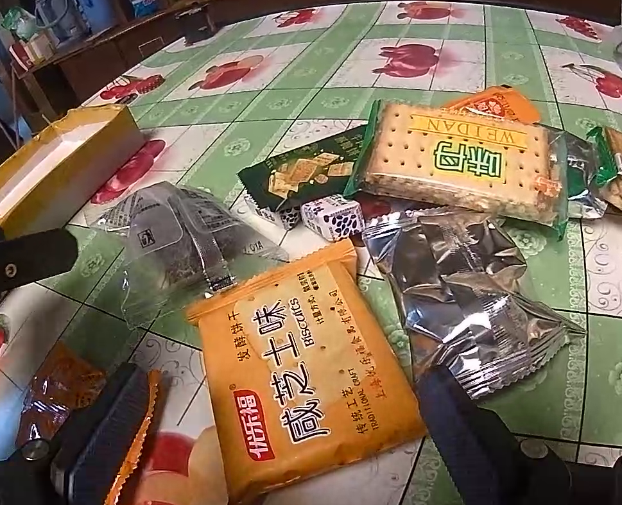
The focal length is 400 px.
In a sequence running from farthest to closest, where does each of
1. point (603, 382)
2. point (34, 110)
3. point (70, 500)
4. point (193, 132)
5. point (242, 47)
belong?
point (34, 110) > point (242, 47) > point (193, 132) > point (603, 382) > point (70, 500)

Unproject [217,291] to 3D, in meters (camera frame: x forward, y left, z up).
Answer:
(0.175, 0.042, -0.018)

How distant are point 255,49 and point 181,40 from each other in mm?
253

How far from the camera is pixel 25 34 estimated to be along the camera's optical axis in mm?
1367

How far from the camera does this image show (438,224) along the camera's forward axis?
0.543ft

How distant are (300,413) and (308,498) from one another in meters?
0.03

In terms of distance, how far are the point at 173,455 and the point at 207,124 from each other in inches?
11.05

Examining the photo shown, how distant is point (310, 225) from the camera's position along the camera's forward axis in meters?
0.20

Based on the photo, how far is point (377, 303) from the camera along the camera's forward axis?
173 millimetres

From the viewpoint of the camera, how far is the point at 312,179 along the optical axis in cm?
19.8

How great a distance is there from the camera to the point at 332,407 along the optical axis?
0.12 meters

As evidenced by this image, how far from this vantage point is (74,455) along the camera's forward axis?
0.06m

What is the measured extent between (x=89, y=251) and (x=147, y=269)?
0.363ft

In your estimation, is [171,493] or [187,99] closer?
[171,493]

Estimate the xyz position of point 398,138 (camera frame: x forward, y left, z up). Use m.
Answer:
(0.178, -0.042, 0.054)

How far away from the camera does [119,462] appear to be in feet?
0.26

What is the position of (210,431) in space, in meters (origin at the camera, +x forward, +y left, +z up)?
(0.145, 0.040, -0.073)

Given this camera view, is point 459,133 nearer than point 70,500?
No

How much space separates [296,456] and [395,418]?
0.03 m

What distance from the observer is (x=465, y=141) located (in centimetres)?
16.9

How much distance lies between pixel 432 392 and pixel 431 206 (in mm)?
100

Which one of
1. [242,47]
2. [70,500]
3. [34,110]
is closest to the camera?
[70,500]

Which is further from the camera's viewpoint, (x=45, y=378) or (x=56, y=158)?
(x=56, y=158)
